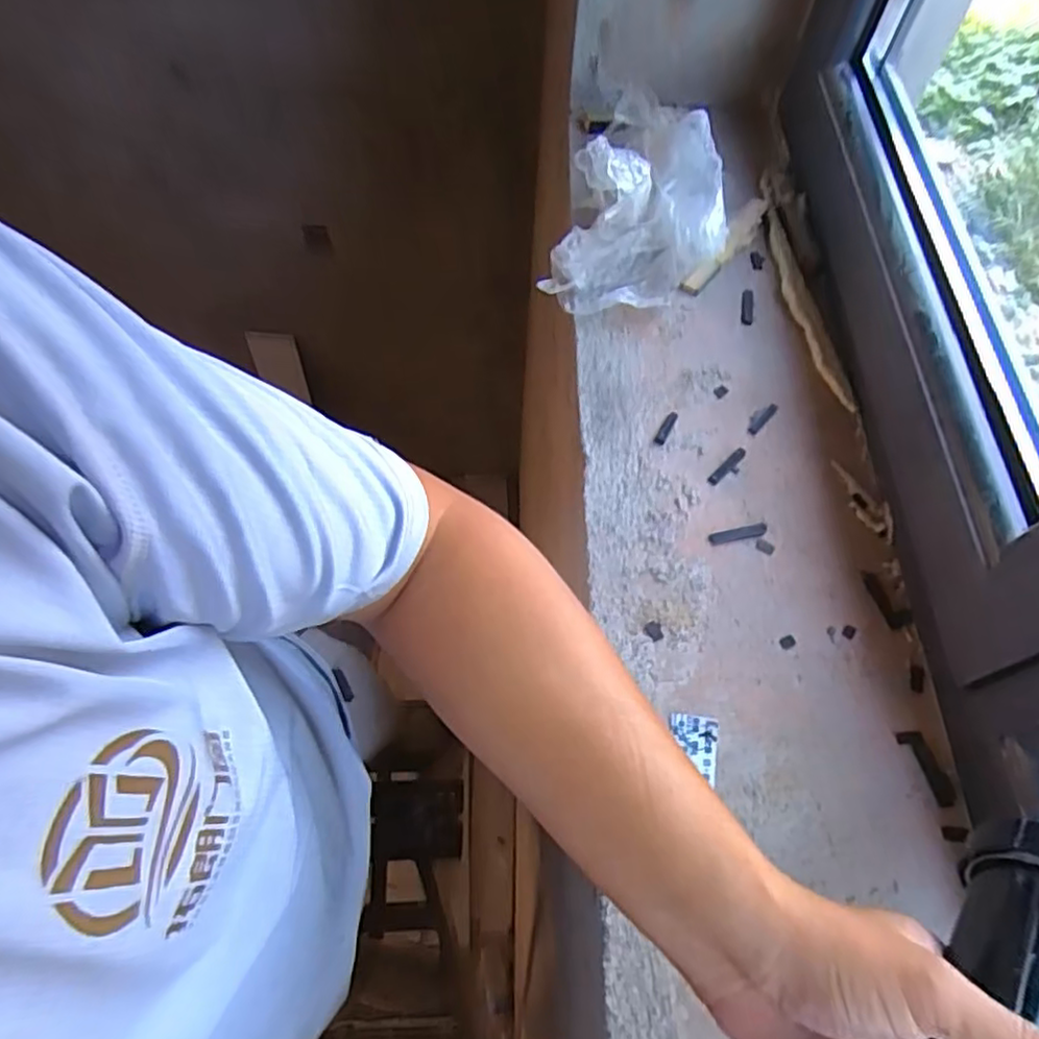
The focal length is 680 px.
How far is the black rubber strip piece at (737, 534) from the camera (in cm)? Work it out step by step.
Edges: (708, 540), (767, 528)
Real size ≈ 4.6 cm
Apparent size = √((767 - 708)² + (540 - 528)²) = 60 px
Depth = focal length × real size / apparent size = 680 × 4.6 / 60 = 52.1 cm
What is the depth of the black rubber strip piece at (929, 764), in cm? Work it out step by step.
Edges: (904, 731), (953, 806)
Real size ≈ 5.8 cm
Apparent size = √((953 - 904)² + (806 - 731)²) = 90 px
Depth = focal length × real size / apparent size = 680 × 5.8 / 90 = 43.8 cm
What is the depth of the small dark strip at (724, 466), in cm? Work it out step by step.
Edges: (745, 450), (710, 485)
Real size ≈ 4.0 cm
Apparent size = √((745 - 710)² + (485 - 450)²) = 49 px
Depth = focal length × real size / apparent size = 680 × 4.0 / 49 = 55.5 cm
